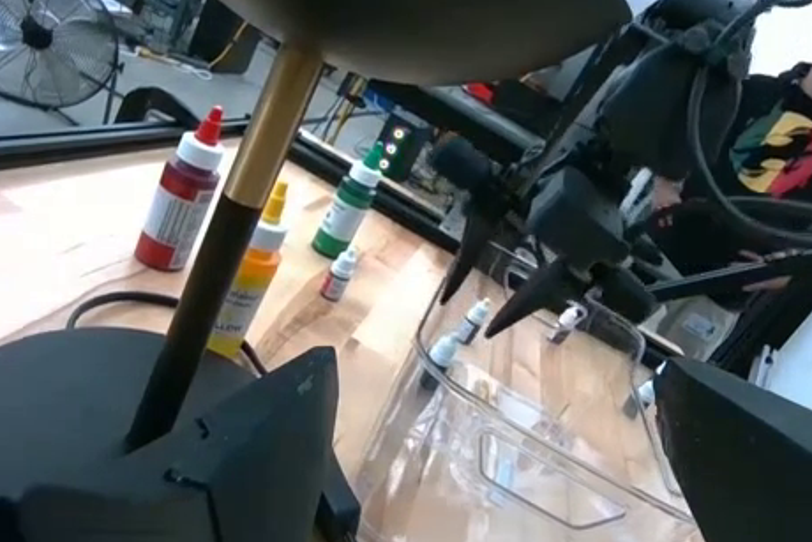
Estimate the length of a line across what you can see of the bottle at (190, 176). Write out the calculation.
Real span ≈ 12.6 cm
Opposite edges: (157, 269), (216, 107)
Apparent span = √((216 − 157)² + (269 − 107)²) = 172 px
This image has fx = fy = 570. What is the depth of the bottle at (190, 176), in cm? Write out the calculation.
Depth = focal length × real span / apparent span = 570 × 12.6 / 172 = 41.8 cm
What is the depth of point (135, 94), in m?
0.667
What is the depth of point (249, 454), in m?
0.067
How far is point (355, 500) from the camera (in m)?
0.290
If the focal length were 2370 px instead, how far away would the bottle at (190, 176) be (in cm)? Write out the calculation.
Depth = focal length × real span / apparent span = 2370 × 12.6 / 172 = 173.6 cm
